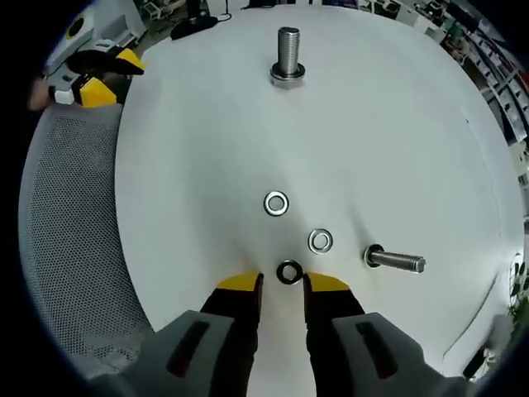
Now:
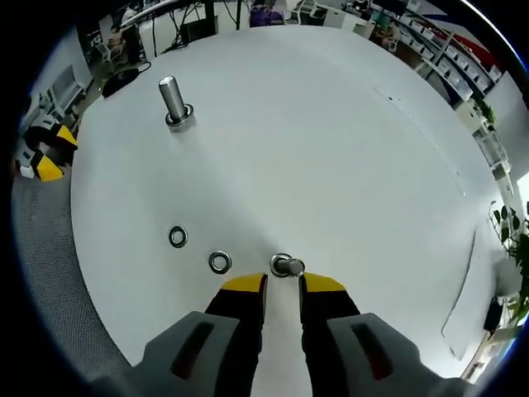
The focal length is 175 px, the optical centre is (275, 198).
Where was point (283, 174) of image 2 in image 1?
[390, 165]
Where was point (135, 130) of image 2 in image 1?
[222, 73]
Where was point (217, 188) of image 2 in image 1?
[330, 159]
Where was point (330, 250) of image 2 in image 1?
[411, 249]
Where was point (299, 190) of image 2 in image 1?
[401, 186]
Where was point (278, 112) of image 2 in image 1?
[386, 102]
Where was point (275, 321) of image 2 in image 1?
hidden
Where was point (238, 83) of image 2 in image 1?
[343, 59]
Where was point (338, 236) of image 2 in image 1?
[420, 238]
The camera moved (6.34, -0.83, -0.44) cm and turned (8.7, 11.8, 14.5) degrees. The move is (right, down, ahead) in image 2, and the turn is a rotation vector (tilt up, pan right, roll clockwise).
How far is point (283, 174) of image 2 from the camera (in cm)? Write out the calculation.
In image 1: (390, 165)
Lens distortion: too large to triangulate
Depth ≈ 16.7 cm
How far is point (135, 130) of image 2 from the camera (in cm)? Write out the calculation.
In image 1: (222, 73)
Lens distortion: too large to triangulate
Depth ≈ 17.6 cm
